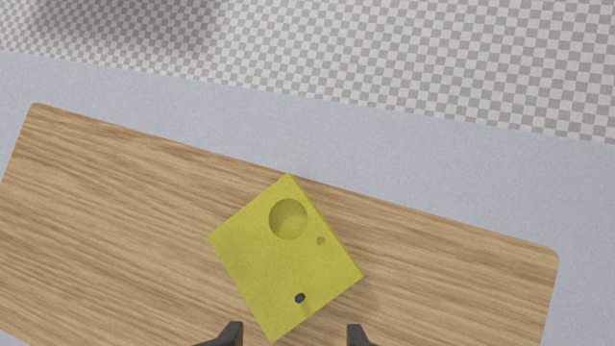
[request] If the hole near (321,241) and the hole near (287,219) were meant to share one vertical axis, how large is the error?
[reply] 3.5 centimeters
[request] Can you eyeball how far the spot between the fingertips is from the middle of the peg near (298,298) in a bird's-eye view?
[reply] 3.0 centimeters
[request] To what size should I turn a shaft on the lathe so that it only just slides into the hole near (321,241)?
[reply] 0.8 centimeters
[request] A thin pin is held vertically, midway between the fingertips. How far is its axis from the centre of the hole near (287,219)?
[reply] 7.6 centimeters
